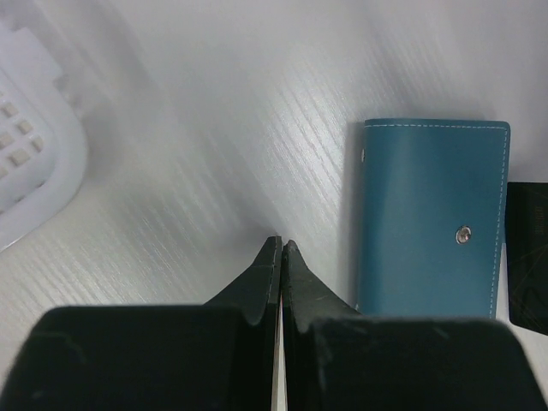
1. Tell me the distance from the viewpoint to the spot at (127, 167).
13.4 cm
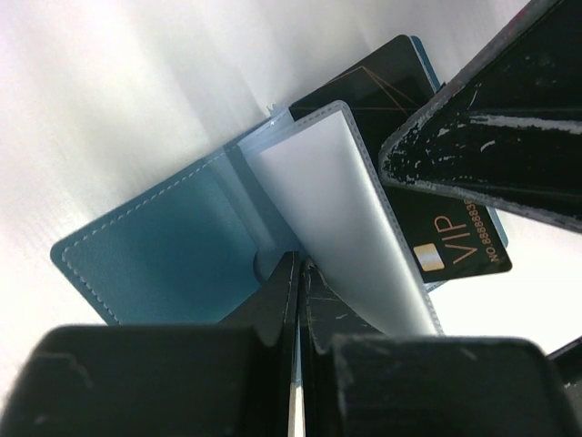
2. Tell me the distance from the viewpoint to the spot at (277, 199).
13.4 cm
